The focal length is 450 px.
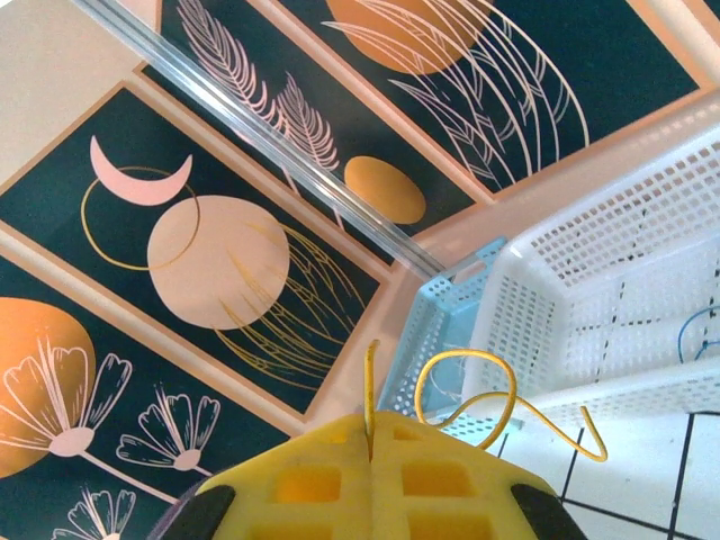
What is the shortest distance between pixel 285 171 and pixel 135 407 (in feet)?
1.662

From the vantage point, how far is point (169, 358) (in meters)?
0.744

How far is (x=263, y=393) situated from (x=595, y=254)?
1.901 ft

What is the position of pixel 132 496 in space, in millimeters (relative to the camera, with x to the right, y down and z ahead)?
(-354, 345, 684)

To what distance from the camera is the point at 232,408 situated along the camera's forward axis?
771 millimetres

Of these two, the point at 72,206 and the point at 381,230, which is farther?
the point at 381,230

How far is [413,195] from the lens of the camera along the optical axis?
82.4cm

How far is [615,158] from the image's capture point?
553 millimetres

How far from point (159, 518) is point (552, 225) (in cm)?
72.5

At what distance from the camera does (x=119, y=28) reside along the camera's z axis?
79.1cm

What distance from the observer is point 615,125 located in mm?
524

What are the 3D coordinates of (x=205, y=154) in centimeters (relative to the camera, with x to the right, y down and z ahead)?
(-29.0, -22.6, 83.3)

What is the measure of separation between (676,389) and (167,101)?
0.872 metres

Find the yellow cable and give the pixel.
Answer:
[370, 388]

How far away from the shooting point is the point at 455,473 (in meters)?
0.070

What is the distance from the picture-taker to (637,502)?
36.6 cm

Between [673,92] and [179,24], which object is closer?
[673,92]

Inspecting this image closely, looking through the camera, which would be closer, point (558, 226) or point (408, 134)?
point (558, 226)
